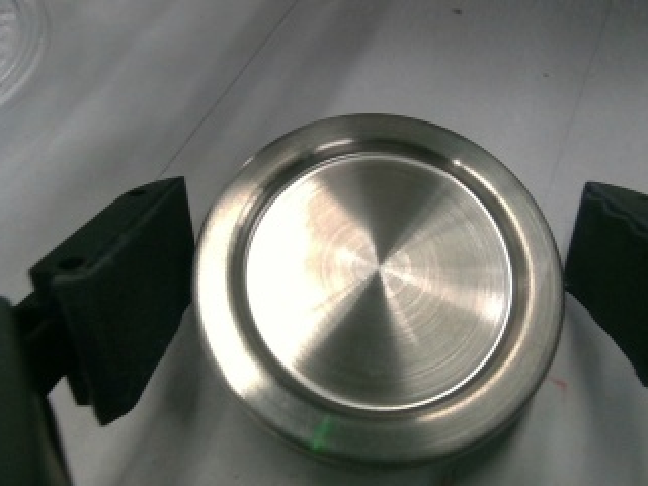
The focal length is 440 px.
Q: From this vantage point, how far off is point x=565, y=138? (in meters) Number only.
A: 0.118
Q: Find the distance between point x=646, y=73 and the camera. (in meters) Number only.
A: 0.128
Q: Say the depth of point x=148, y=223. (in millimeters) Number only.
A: 76
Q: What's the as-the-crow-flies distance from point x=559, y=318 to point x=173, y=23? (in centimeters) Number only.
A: 13.5
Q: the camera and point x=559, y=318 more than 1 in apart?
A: yes
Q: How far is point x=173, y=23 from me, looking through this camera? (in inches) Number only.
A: 5.4
